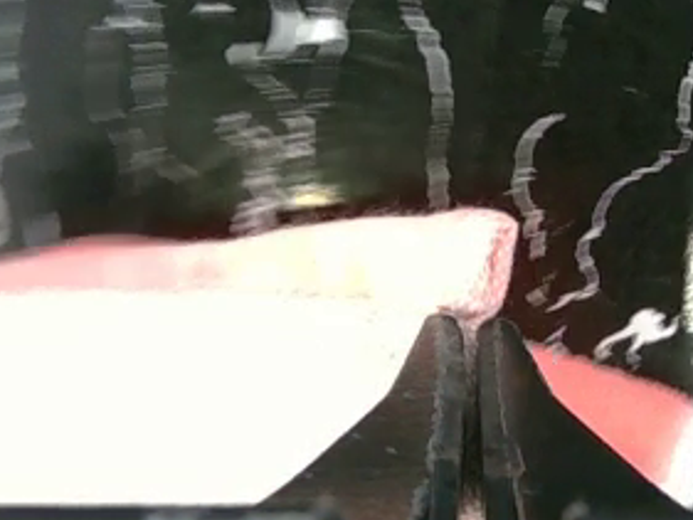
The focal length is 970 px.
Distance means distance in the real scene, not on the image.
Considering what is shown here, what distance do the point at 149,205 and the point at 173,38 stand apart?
0.165 ft

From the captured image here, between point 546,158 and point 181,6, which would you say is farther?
point 181,6

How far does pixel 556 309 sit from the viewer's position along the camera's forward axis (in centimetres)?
26.7

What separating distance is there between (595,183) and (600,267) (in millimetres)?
23

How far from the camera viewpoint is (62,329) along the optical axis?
0.747 feet

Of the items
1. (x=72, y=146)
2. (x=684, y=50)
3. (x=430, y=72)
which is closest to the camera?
(x=684, y=50)

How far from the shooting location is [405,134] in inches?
10.80

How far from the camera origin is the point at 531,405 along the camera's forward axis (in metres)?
0.106

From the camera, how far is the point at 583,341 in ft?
0.875

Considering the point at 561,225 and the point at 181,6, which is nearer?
the point at 561,225

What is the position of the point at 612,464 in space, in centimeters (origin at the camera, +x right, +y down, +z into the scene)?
(2.5, 1.9, 8.8)

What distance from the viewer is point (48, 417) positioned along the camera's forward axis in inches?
8.82

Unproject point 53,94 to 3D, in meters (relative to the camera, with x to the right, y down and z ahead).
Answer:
(-0.088, -0.050, 0.305)

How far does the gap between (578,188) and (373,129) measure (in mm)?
61

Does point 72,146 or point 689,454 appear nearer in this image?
point 689,454

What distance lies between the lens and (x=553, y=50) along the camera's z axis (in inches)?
10.22

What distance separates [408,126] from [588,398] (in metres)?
0.091

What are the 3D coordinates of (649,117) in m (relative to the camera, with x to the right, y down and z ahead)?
(0.083, -0.039, 0.254)

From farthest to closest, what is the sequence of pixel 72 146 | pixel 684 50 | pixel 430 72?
pixel 72 146, pixel 430 72, pixel 684 50

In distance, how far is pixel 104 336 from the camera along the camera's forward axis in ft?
0.734

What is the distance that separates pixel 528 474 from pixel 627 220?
0.186m

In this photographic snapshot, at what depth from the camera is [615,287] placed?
26.2 cm

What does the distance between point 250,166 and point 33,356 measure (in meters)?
0.089
